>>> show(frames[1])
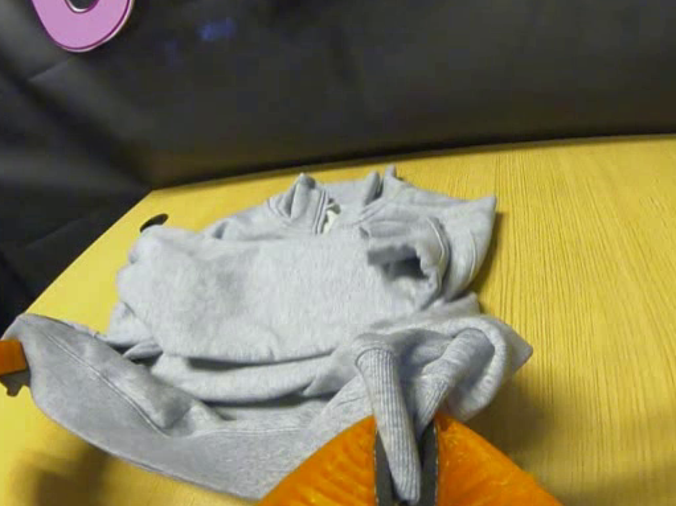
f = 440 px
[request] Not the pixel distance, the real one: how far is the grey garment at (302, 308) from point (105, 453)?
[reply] 22.9 centimeters
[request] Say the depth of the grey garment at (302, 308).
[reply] 34.1 centimeters
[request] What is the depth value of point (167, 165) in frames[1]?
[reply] 68.8 centimeters
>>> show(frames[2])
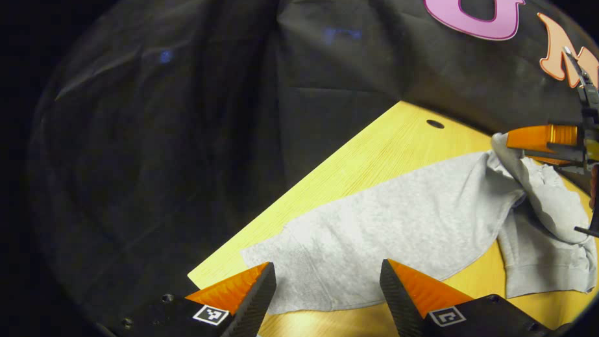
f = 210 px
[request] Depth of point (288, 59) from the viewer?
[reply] 53.9 centimeters
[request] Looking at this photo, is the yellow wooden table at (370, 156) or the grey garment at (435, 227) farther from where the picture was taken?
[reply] The yellow wooden table
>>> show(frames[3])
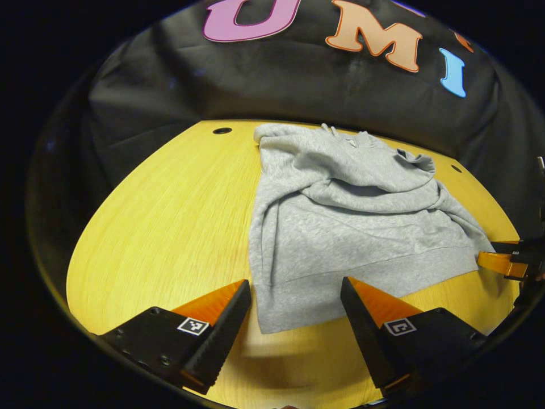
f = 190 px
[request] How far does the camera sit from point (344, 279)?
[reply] 13.6 centimeters
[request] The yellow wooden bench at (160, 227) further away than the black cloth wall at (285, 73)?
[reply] No
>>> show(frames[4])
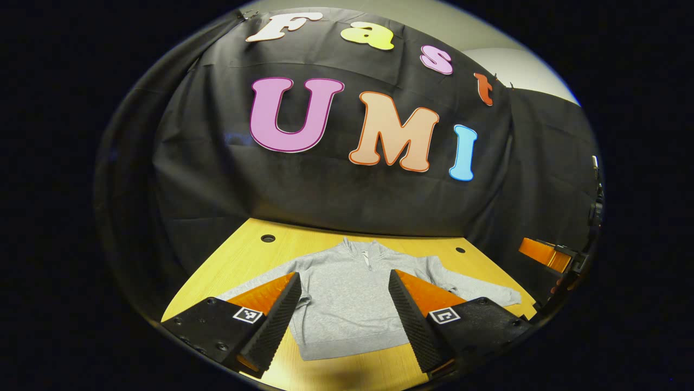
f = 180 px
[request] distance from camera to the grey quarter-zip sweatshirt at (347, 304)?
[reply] 34.0 centimeters
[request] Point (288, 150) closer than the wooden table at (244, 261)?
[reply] No
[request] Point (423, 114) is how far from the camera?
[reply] 52.8 centimeters
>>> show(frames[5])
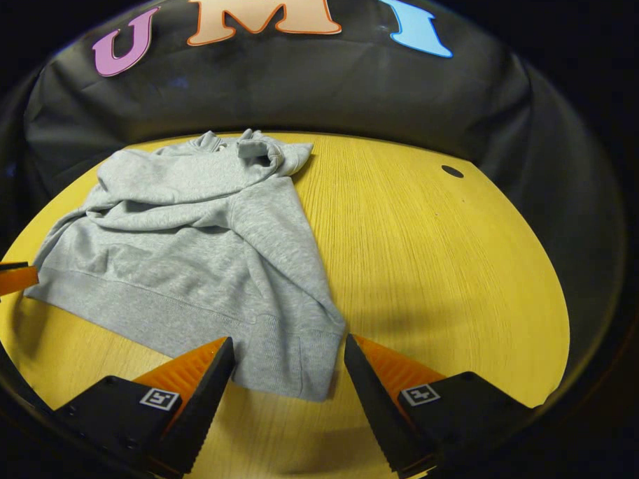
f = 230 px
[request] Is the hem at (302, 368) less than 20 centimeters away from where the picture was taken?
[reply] Yes
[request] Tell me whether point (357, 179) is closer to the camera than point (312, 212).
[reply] No
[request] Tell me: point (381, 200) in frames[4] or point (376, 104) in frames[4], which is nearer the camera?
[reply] Point (376, 104) in frames[4]
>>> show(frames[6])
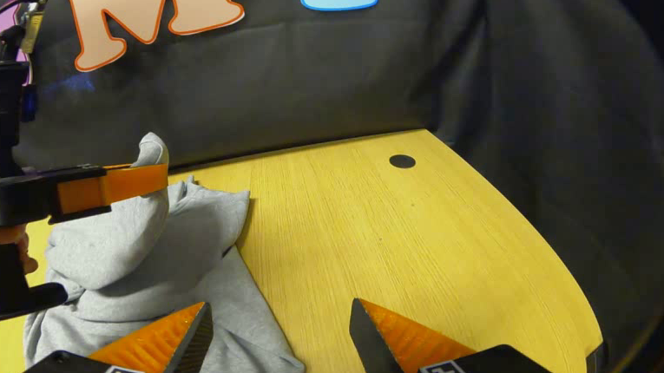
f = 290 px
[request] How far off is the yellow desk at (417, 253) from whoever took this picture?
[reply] 37.1 centimeters
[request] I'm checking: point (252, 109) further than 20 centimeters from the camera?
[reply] Yes
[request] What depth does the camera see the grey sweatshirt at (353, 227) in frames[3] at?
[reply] 21.3 centimeters
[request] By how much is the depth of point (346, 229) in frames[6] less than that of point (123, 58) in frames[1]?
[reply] 13.4 centimeters
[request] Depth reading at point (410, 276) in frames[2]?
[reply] 10.2 centimeters
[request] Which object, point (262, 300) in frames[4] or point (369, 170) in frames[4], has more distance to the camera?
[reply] Point (369, 170) in frames[4]
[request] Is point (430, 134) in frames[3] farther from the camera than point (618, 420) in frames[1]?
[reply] Yes
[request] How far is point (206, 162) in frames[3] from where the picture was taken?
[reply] 32.6 centimeters
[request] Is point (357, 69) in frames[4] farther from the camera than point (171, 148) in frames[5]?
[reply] Yes
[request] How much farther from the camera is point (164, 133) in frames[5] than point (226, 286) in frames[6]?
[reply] 17.1 centimeters
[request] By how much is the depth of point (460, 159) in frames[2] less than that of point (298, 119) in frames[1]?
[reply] 27.2 centimeters
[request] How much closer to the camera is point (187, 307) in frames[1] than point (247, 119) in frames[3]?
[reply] 18.4 centimeters
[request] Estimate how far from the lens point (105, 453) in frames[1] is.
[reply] 27.8 centimeters
